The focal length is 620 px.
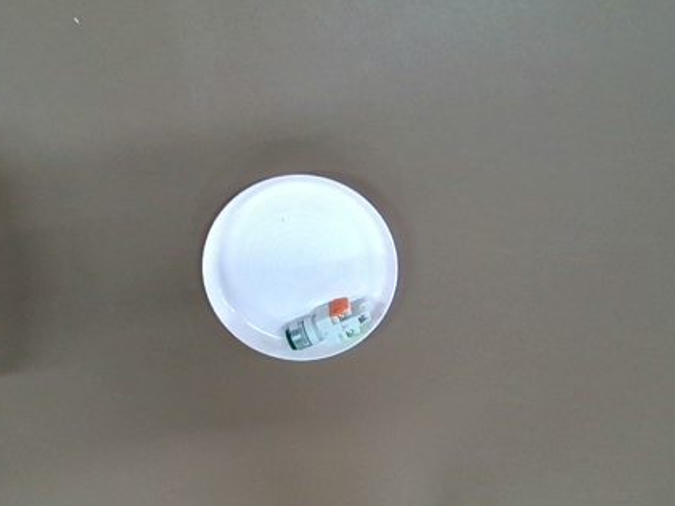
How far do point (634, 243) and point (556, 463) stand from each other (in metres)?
0.255

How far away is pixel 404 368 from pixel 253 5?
37.2 cm

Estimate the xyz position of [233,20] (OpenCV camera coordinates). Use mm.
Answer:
(-89, -198, 544)

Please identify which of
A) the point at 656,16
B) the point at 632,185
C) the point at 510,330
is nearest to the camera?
the point at 656,16

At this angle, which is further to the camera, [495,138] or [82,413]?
[82,413]

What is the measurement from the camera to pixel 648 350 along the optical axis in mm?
637

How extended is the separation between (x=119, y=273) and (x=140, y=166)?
109 mm

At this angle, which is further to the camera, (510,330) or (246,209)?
(510,330)

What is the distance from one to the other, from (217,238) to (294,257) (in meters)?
0.075

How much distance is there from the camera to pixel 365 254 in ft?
1.970

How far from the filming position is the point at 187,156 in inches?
22.69

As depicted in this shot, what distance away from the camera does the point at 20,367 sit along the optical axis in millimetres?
633

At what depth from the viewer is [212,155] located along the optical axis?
0.576 meters

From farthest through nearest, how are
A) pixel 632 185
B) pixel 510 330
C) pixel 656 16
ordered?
pixel 510 330, pixel 632 185, pixel 656 16

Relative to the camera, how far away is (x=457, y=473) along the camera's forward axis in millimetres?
677

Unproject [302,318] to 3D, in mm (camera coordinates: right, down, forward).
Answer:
(-34, 66, 611)

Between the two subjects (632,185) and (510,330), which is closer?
(632,185)

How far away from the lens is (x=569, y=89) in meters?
0.564

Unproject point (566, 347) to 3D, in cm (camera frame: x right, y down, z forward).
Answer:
(23.4, 9.8, 63.6)

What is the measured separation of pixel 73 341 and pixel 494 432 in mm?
455

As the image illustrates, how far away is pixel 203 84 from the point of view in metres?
0.559

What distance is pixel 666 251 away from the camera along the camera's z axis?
1.994 feet

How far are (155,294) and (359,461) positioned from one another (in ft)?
0.935
